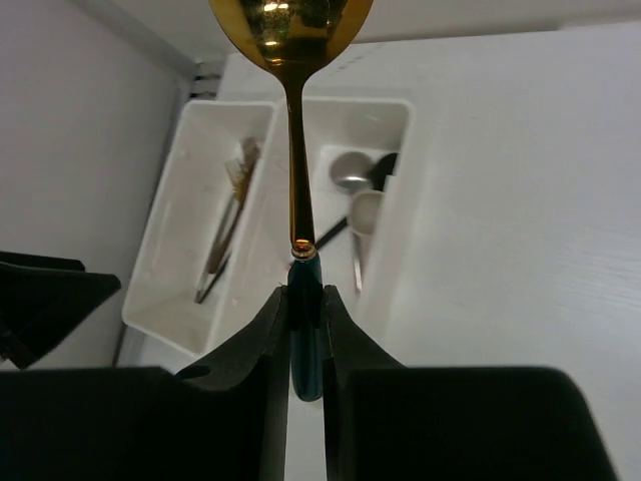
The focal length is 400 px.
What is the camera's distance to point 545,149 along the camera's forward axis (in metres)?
0.351

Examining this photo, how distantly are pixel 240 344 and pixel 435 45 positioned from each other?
1.406 feet

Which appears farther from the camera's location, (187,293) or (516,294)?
(187,293)

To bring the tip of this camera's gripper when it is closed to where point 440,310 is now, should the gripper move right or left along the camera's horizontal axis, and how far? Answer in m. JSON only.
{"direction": "right", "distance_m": 0.115}

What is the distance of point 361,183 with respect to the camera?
420 mm

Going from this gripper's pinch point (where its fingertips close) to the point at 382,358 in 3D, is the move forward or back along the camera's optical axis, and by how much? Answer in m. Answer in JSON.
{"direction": "back", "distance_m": 0.068}

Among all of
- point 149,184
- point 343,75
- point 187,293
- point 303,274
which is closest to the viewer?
point 303,274

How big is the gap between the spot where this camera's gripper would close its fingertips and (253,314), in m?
0.276

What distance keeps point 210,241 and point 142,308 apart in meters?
0.117

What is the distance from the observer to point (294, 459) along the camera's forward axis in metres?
0.097

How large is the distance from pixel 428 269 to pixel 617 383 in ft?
0.557

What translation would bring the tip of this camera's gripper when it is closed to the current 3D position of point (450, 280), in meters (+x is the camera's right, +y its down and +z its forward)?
(0.125, 0.015, 0.221)

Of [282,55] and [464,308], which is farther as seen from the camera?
[464,308]

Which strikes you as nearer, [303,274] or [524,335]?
[303,274]

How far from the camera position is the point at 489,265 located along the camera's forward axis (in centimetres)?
35.7

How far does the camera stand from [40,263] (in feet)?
1.058

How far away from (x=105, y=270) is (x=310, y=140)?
0.402 metres

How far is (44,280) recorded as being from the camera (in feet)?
0.868

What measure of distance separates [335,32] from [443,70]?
32.9cm

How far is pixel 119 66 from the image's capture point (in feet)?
1.888

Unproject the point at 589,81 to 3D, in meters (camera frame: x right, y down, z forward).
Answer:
(0.235, -0.142, 0.344)

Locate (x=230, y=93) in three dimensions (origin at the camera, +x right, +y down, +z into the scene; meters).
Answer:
(-0.130, -0.213, 0.561)

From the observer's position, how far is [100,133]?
56.9cm

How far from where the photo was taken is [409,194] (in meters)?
0.363

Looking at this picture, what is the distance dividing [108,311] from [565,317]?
62.3 cm

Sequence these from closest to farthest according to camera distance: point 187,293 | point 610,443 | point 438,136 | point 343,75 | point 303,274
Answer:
point 303,274 < point 610,443 < point 438,136 < point 343,75 < point 187,293

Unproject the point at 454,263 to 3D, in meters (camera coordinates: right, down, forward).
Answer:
(0.124, 0.018, 0.371)
